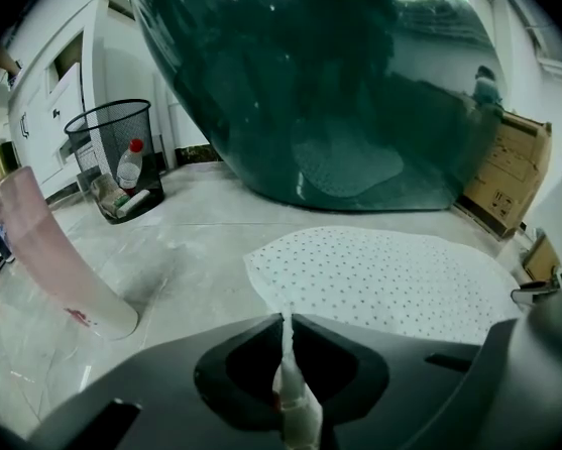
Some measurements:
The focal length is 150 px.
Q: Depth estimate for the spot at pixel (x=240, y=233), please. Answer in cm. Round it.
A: about 26 centimetres
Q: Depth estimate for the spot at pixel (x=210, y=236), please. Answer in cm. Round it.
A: about 25 centimetres
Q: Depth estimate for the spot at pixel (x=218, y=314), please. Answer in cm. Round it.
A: about 14 centimetres
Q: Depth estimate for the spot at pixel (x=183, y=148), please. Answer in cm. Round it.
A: about 72 centimetres
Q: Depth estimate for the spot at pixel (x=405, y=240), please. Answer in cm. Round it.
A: about 21 centimetres
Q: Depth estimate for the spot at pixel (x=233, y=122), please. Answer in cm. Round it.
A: about 24 centimetres
